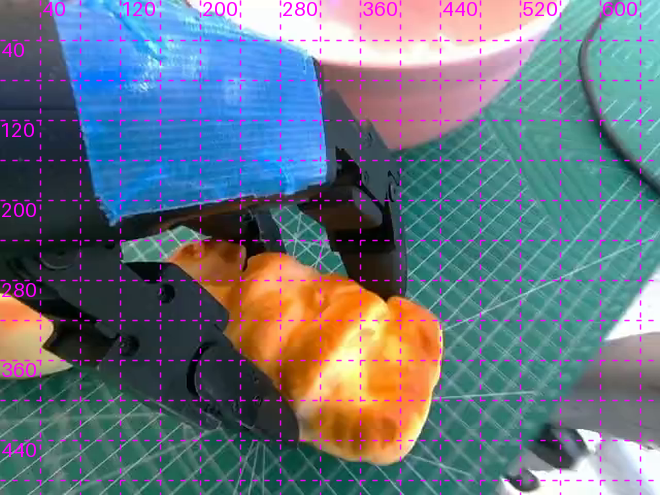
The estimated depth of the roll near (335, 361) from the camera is 0.113 meters.
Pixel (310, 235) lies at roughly 0.226 meters from the camera.
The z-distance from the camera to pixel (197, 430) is 0.171 meters.
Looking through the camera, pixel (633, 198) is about 0.237 meters away.
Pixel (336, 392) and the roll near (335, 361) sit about 0.009 meters from each other.
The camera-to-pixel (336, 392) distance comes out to 0.114 meters.
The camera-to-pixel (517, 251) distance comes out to 0.219 meters.
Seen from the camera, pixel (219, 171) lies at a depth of 0.065 meters.
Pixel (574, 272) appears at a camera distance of 0.211 meters.
